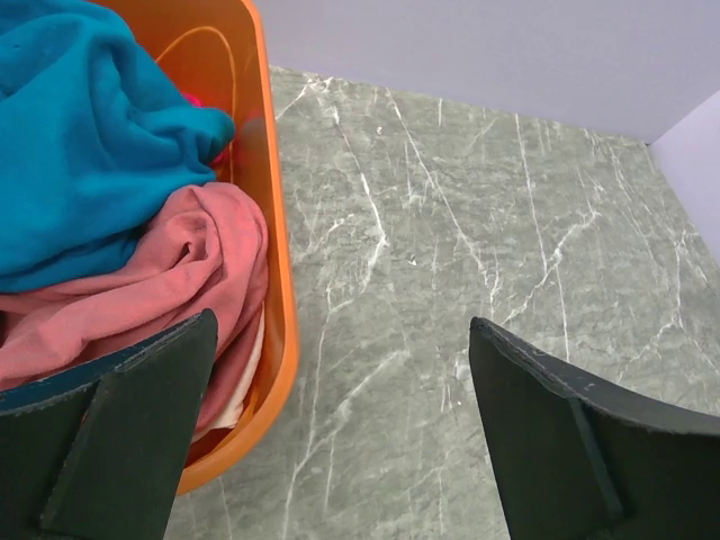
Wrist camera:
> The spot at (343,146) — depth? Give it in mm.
approximately 544 millimeters
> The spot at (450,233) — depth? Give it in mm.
approximately 541 millimeters
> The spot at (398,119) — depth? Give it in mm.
approximately 608 millimeters
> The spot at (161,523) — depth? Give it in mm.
approximately 111 millimeters
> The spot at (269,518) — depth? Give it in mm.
approximately 329 millimeters
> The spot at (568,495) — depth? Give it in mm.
approximately 78 millimeters
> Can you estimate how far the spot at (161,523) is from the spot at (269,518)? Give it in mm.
approximately 251 millimeters
